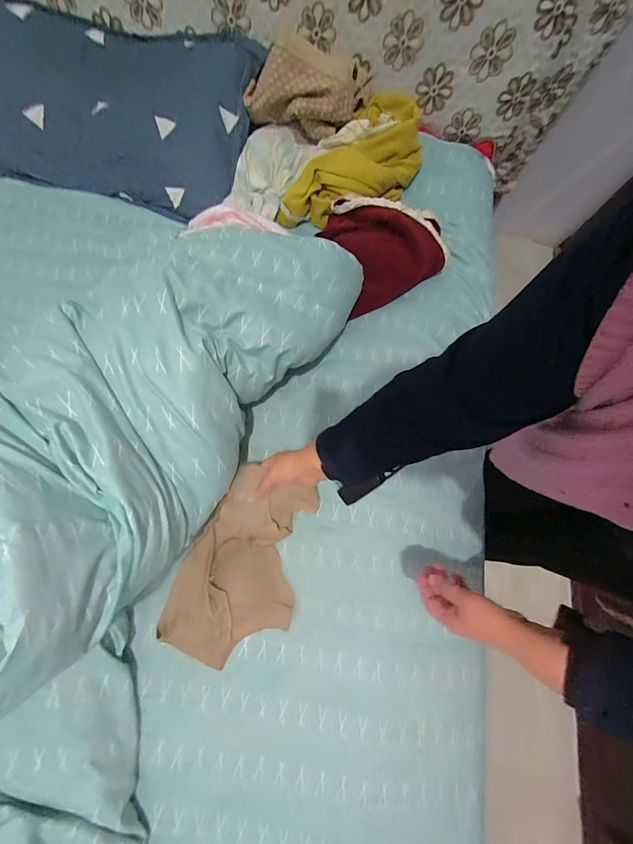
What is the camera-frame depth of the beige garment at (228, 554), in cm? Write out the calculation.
Edge pixels: (293, 484), (214, 669)
Actual size across the line of sight: about 34.9 cm
Apparent size = sqrt((293 - 214)^2 + (669 - 484)^2) = 201 px
Focal length: about 350 px
Depth = focal length * actual size / apparent size = 350 * 34.9 / 201 = 60.8 cm
